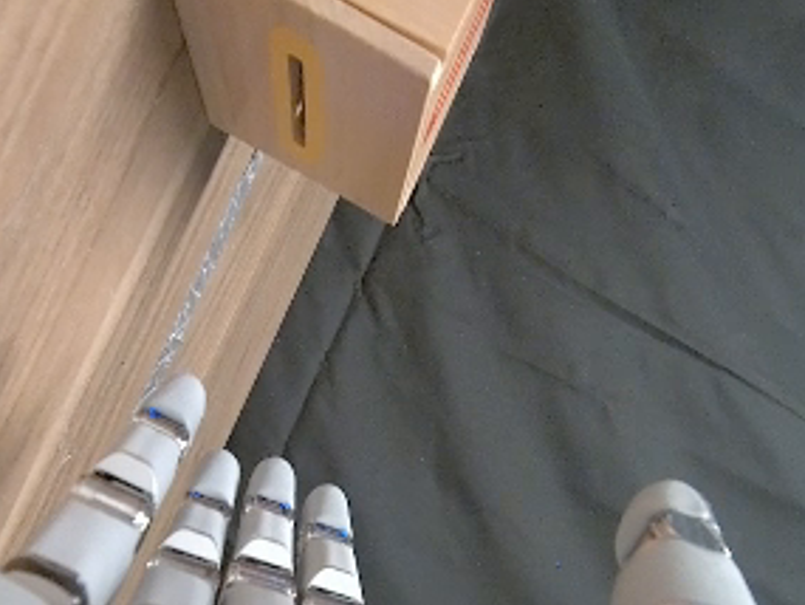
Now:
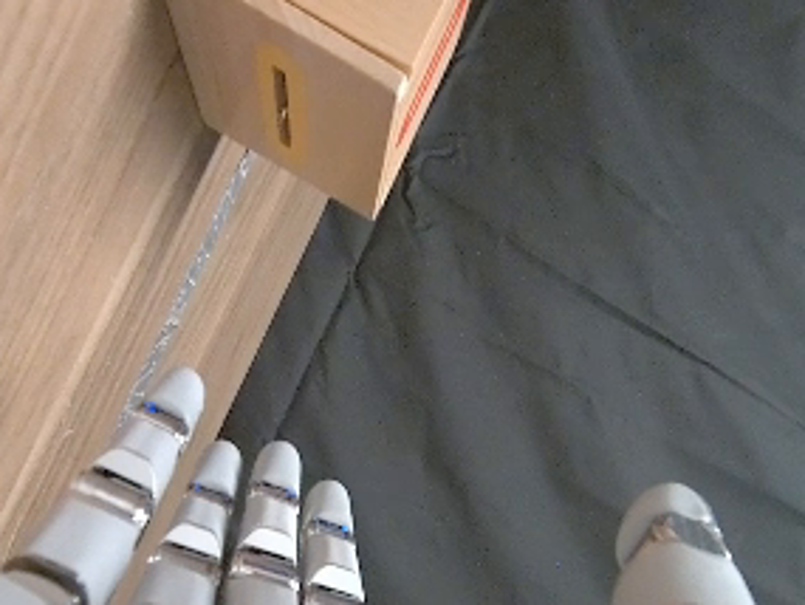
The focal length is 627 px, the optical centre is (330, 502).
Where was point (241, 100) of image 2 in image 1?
[251, 95]
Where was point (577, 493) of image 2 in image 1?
[595, 505]
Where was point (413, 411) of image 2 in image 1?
[424, 423]
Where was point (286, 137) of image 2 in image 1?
[301, 134]
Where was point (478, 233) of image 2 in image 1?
[488, 239]
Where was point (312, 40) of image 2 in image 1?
[334, 23]
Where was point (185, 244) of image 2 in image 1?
[189, 254]
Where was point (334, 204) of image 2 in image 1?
[344, 212]
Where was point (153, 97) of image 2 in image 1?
[156, 93]
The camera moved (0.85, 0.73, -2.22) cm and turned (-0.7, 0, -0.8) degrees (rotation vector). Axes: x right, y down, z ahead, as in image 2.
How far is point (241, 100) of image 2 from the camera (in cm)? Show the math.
In image 1: (251, 95)
Lens distortion: small, but non-square pixels can throw off triangulation
Estimated depth ≈ 24.4 cm
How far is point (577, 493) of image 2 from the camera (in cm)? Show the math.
In image 1: (595, 505)
Lens distortion: small
Corrected for the turn = (595, 505) rotated by (0.7, 0, 0.8) degrees = (595, 501)
Shift in x = 595 - 577 = 18 px
Pixels from centre = 595 - 330 = 265 px
Depth = (focal length * move right - pixels from centre * move ahead) / shift = (627 * 0.85 - 265 * (-2.22)) / 18 = (532.95 - (-588.3)) / 18 = 1121.25 / 18 = 62.3 cm
